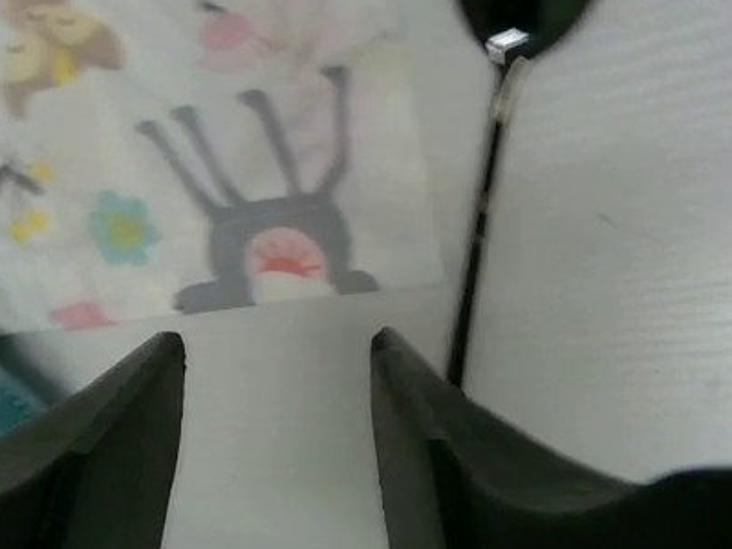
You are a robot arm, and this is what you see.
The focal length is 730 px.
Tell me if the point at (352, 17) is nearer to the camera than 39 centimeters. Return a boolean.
true

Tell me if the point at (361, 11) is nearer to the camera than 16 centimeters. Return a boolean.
false

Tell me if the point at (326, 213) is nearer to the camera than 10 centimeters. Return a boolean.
false

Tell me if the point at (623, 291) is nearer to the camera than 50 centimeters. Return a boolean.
true

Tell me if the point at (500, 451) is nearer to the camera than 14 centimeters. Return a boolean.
true

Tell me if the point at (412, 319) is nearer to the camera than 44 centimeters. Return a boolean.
true

